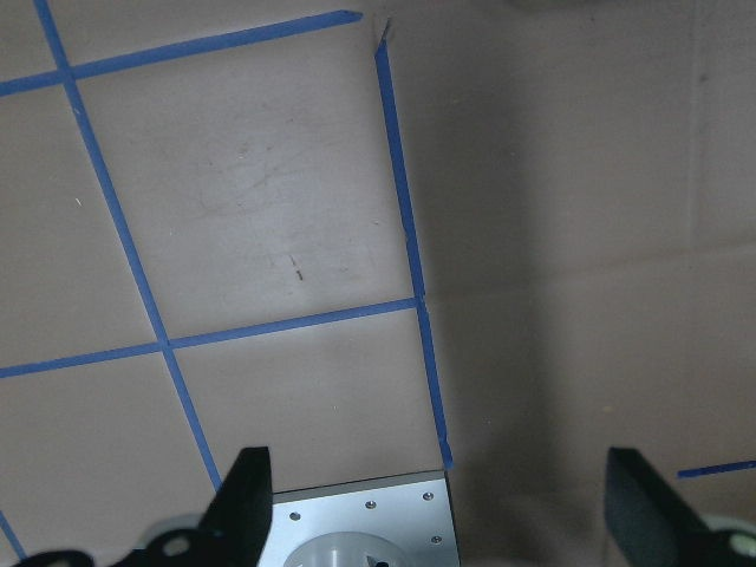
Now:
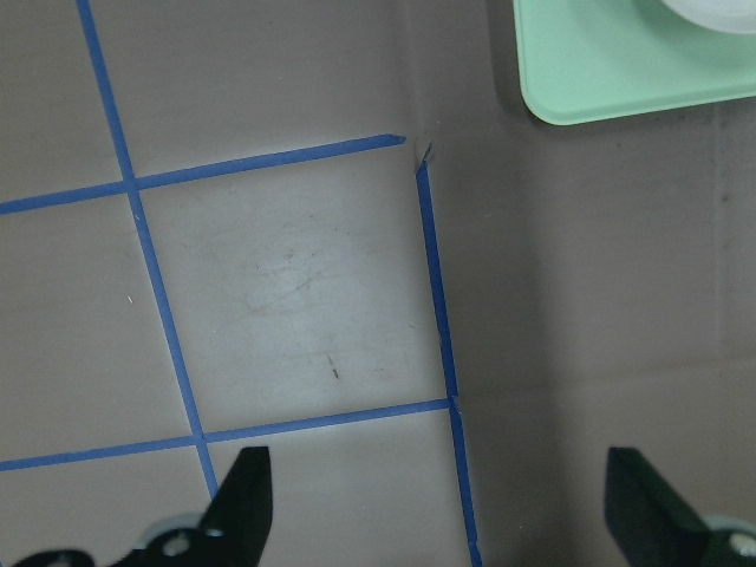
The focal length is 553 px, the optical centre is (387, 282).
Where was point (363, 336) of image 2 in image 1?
[326, 235]
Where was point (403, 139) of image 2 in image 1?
[359, 16]
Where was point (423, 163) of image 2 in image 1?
[382, 43]
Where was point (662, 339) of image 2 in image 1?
[633, 231]
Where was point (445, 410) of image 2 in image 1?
[413, 309]
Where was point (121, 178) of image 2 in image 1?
[54, 67]
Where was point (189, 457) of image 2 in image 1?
[156, 364]
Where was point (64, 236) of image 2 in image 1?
[0, 134]
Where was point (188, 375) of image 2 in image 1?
[147, 280]
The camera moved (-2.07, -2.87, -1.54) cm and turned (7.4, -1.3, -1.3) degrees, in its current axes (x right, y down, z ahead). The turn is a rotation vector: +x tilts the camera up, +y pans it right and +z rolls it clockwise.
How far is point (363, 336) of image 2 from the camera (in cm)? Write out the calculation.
Same point in image 1: (326, 235)
Lens distortion: small
Corrected for the turn = (326, 235) rotated by (-7.4, 1.3, 1.3) degrees = (339, 305)
Disparity in y = 305 - 336 = -31 px
Pixels from centre = 305 - 282 = 23 px
Depth = (focal length * move down - pixels from centre * move ahead) / disparity = (553 * (-2.87) - 23 * (-1.54)) / (-31) = (-1587.11 - (-35.42)) / (-31) = -1551.69 / (-31) = 50.1 cm
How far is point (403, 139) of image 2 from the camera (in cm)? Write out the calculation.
Same point in image 1: (359, 16)
Lens distortion: small
Corrected for the turn = (359, 16) rotated by (-7.4, 1.3, 1.3) degrees = (378, 99)
Disparity in y = 99 - 139 = -40 px
Pixels from centre = 99 - 282 = -183 px
Depth = (focal length * move down - pixels from centre * move ahead) / disparity = (553 * (-2.87) - (-183) * (-1.54)) / (-40) = (-1587.11 - 281.82) / (-40) = -1868.93 / (-40) = 46.7 cm
